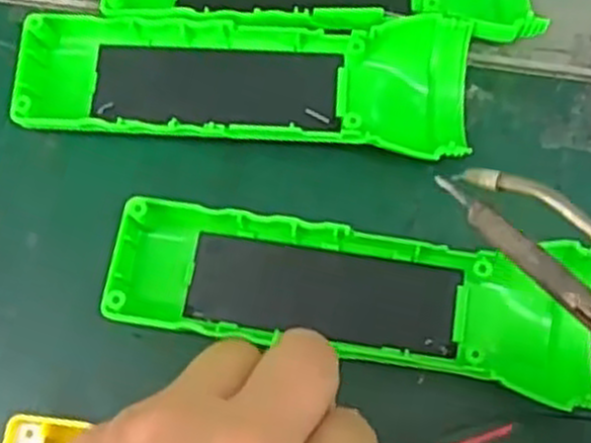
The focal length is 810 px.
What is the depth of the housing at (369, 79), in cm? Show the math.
Edge pixels: (12, 84), (463, 90)
Physical span ≈ 16.6 cm
Span in pixels = √((463 - 12)² + (90 - 84)²) = 451 px
Depth = focal length × physical span / span in pixels = 810 × 16.6 / 451 = 29.8 cm
